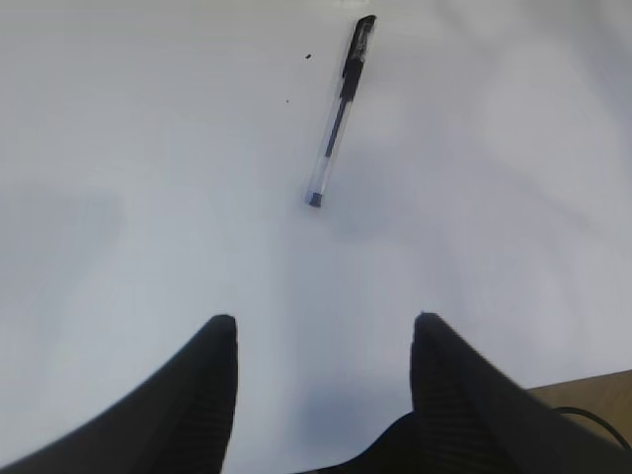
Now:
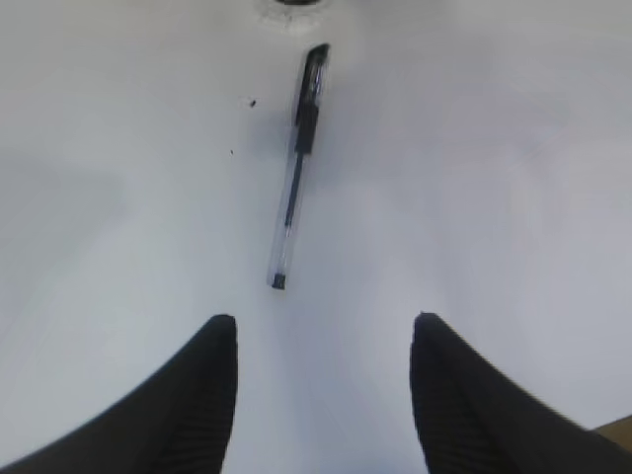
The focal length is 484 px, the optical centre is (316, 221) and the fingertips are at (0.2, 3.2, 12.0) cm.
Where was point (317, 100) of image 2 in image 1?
[362, 57]
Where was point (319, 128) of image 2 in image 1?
[362, 80]
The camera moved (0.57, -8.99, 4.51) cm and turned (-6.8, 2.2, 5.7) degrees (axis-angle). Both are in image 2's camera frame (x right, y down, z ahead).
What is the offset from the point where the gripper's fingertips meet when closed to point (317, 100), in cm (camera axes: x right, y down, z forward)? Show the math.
In image 1: (362, 57)
Lens distortion: small
Without the rotation = (362, 57) rotated by (6.8, -2.2, -5.7) degrees = (325, -13)
Shift in y = -13 − 100 = -113 px
Pixels from centre = -13 − 221 = -234 px
Depth = (focal length × move down − pixels from centre × move ahead) / shift = (484 × (-8.99) − (-234) × 4.51) / (-113) = (-4351.16 − (-1055.34)) / (-113) = -3295.82 / (-113) = 29.2 cm
Right of the camera = (x − centre x) × depth / focal length = (317 − 316) × 29.2 / 484 = 0.1 cm
Down from the camera = (y − centre y) × depth / focal length = (100 − 221) × 29.2 / 484 = -7.3 cm
From the fingertips = (right, down, depth) − fingertips = (0.1, -7.3, 29.2) − (0.2, 3.2, 12.0) = (-0.1, -10.5, 17.2) cm
Between the fingers? no
